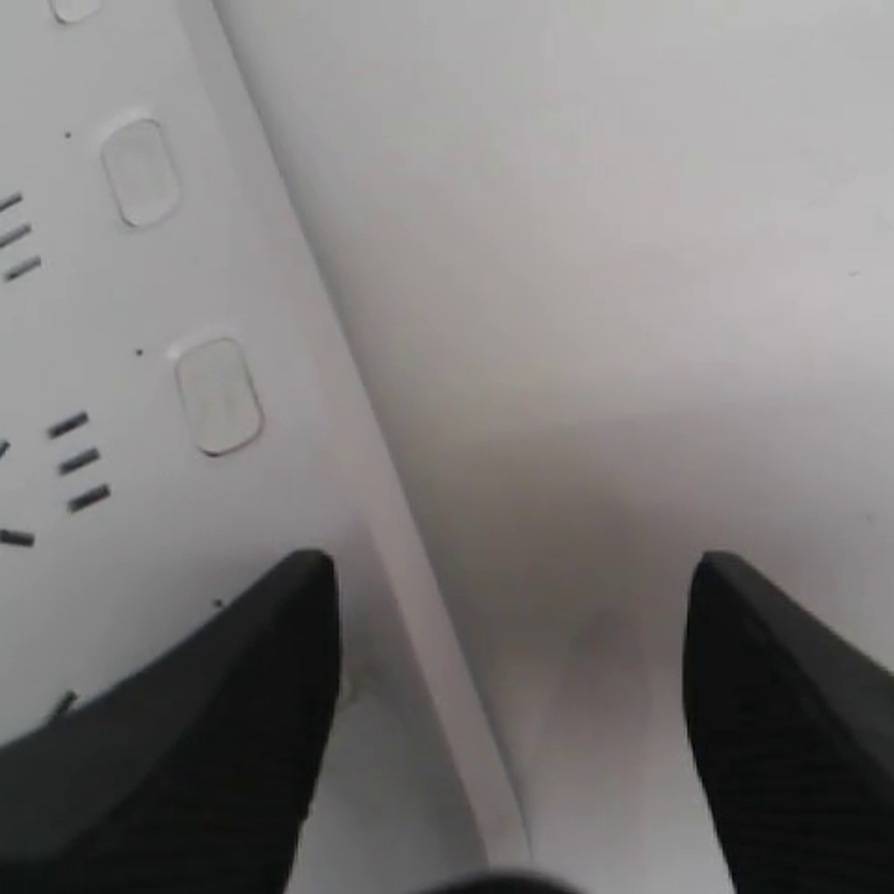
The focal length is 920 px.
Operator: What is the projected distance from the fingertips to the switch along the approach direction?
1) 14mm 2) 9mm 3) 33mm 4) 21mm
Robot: 3) 33mm
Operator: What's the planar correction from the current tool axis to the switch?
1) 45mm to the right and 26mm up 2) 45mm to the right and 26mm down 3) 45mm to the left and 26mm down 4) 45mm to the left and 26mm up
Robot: 4) 45mm to the left and 26mm up
